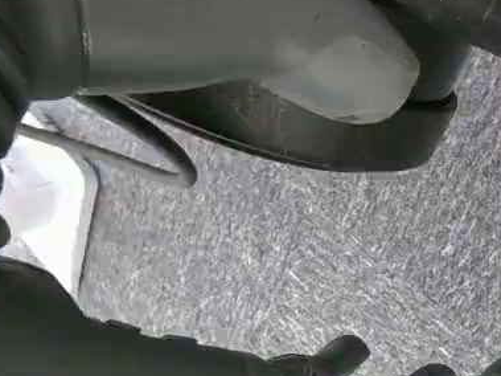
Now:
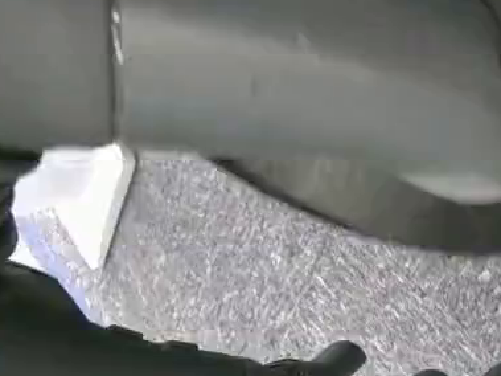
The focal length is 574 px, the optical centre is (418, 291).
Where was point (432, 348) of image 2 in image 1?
[407, 327]
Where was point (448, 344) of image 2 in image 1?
[421, 321]
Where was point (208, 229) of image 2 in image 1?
[177, 239]
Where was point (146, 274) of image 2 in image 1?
[121, 291]
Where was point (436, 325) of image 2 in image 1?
[408, 303]
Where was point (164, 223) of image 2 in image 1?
[134, 238]
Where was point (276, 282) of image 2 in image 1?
[250, 282]
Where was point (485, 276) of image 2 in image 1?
[449, 250]
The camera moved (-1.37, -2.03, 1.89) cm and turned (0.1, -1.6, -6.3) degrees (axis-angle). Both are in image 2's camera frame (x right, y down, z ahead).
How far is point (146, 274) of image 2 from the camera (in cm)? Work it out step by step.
Same point in image 1: (121, 291)
Lens distortion: small
Without the rotation = (121, 291) rotated by (-0.1, 1.6, 6.3) degrees = (143, 261)
Disparity in y = 261 - 274 = -13 px
Pixels from centre = 261 - 291 = -30 px
Depth = (focal length * move down - pixels from centre * move ahead) / disparity = (574 * (-2.03) - (-30) * 1.89) / (-13) = (-1165.22 - (-56.7)) / (-13) = -1108.52 / (-13) = 85.3 cm
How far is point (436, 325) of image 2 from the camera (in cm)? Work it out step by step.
Same point in image 1: (408, 303)
Lens distortion: small
Without the rotation = (408, 303) rotated by (-0.1, 1.6, 6.3) degrees = (423, 304)
Disparity in y = 304 - 325 = -21 px
Pixels from centre = 304 - 291 = 13 px
Depth = (focal length * move down - pixels from centre * move ahead) / disparity = (574 * (-2.03) - 13 * 1.89) / (-21) = (-1165.22 - 24.57) / (-21) = -1189.79 / (-21) = 56.7 cm
